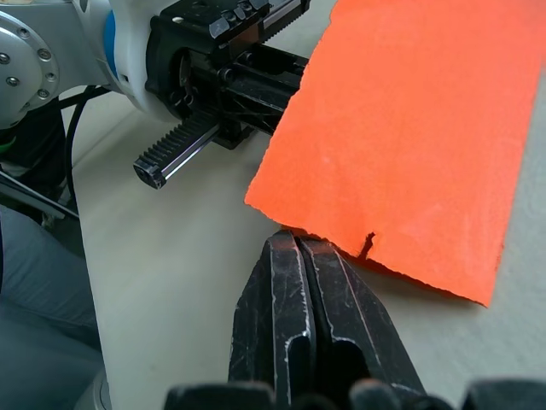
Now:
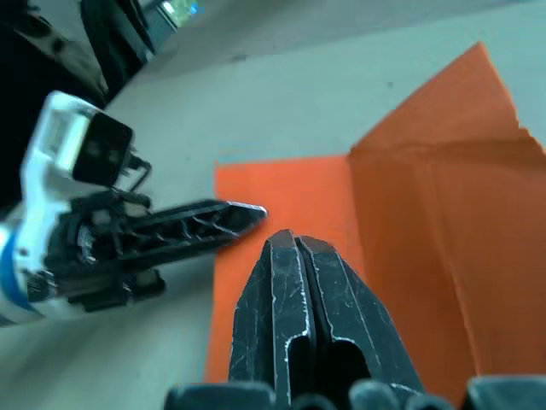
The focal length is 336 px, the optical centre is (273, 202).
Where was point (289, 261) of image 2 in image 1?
on the gripper
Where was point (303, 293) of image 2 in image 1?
on the gripper
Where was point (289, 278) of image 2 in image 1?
on the gripper
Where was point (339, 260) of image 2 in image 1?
on the gripper
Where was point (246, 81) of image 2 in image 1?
out of view
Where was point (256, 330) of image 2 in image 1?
on the gripper
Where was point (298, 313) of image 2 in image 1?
on the gripper
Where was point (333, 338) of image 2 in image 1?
on the gripper
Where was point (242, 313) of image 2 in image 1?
on the gripper
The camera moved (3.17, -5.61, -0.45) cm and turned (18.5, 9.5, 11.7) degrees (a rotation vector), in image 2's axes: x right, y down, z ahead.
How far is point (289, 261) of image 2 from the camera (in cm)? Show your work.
In image 1: it moves with the camera, so can't triangulate
Depth ≈ 7.5 cm
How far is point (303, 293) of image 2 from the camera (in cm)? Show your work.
In image 1: it moves with the camera, so can't triangulate
Depth ≈ 6.6 cm
